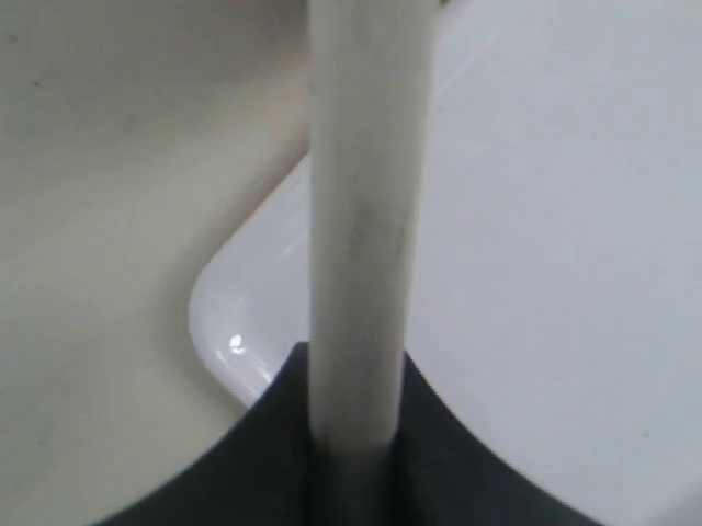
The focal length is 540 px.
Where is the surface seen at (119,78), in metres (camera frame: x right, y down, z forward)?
(-0.080, -0.056, 0.189)

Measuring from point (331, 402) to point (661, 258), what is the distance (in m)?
0.152

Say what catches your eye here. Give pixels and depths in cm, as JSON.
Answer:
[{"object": "tray", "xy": [570, 218], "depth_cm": 18.5}]

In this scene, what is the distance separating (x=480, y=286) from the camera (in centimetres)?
19.1

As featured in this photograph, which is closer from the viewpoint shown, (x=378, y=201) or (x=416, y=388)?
(x=378, y=201)

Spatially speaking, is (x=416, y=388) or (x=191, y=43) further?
(x=191, y=43)

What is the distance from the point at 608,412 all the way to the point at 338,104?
0.588 ft

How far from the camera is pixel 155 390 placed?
210 mm

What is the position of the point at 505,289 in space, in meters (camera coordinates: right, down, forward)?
(0.055, 0.018, 0.191)

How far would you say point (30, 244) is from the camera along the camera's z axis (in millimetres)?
203

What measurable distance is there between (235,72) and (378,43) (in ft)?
0.446

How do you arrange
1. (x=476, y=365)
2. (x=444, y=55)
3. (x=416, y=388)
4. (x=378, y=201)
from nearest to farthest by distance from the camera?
(x=378, y=201)
(x=416, y=388)
(x=444, y=55)
(x=476, y=365)

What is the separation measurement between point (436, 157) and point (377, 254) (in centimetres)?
12.2

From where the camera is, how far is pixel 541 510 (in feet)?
0.203

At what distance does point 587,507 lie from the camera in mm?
202

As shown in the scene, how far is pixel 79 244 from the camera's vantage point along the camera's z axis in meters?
0.202

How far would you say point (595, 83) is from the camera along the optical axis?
176 mm

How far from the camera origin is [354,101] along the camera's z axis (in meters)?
0.063
